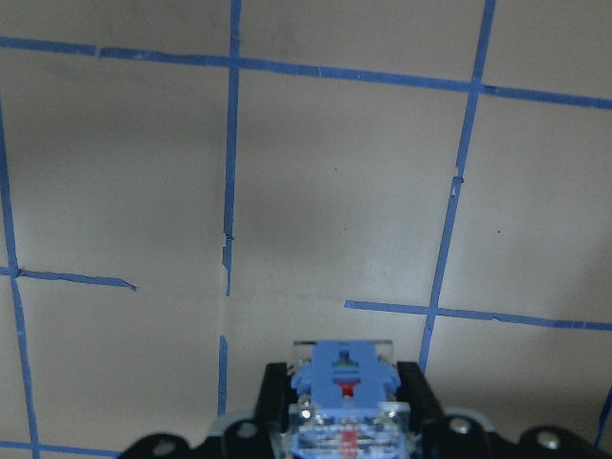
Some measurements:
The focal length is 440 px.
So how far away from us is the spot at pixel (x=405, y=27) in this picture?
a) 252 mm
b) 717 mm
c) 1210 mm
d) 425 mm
d) 425 mm
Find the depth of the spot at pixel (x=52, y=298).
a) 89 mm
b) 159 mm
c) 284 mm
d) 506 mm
d) 506 mm
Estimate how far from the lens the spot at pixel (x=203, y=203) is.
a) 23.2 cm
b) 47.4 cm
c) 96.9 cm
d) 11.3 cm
b) 47.4 cm
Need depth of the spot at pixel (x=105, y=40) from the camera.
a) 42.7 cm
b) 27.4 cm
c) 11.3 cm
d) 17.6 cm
a) 42.7 cm
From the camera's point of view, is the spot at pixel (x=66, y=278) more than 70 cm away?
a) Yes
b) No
b) No
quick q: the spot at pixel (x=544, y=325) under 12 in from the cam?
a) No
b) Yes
a) No
